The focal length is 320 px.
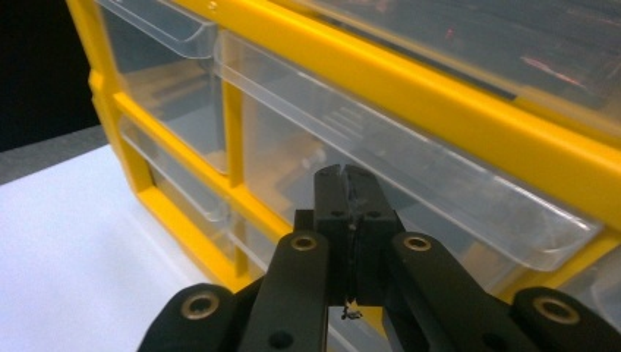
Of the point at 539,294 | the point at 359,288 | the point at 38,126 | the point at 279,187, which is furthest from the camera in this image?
the point at 38,126

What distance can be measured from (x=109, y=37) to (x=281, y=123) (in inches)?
5.95

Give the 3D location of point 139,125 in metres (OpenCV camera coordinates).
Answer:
(-0.112, -0.033, 0.208)

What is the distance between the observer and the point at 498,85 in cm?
6.8

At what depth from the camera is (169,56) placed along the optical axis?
0.511 feet

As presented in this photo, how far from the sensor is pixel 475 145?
2.74 inches

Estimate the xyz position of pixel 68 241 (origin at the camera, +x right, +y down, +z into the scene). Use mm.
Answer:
(-201, 55, 263)

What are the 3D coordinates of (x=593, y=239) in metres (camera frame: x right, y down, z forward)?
(0.059, 0.013, 0.065)

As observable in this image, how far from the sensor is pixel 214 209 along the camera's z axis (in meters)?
0.180

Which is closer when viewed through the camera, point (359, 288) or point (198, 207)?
point (359, 288)

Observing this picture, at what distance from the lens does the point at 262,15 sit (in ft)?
0.303

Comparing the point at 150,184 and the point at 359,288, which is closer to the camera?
the point at 359,288

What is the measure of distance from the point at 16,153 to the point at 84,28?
1098 mm

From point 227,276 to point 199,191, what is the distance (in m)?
0.079

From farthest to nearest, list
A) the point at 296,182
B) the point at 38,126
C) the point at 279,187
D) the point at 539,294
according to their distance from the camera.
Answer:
the point at 38,126 → the point at 279,187 → the point at 296,182 → the point at 539,294

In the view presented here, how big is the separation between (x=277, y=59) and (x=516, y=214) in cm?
7.7

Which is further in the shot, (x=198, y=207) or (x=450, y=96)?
(x=198, y=207)

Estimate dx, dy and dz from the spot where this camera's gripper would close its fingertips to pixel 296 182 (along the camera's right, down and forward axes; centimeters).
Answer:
(-1.4, -0.4, 0.8)

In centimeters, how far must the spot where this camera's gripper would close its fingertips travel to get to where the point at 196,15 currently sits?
8.0

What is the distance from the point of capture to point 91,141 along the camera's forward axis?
1.050 m

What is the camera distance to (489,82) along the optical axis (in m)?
0.068

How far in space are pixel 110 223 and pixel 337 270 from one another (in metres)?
0.270

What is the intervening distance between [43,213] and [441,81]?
340 mm

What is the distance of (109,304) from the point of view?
0.759ft

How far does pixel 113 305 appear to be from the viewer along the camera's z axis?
9.08 inches

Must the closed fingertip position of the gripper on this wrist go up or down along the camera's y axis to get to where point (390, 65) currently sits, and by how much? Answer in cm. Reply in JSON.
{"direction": "up", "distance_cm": 3.2}

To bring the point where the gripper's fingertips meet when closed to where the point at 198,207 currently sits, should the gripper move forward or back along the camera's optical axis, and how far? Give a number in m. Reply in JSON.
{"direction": "forward", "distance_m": 0.074}
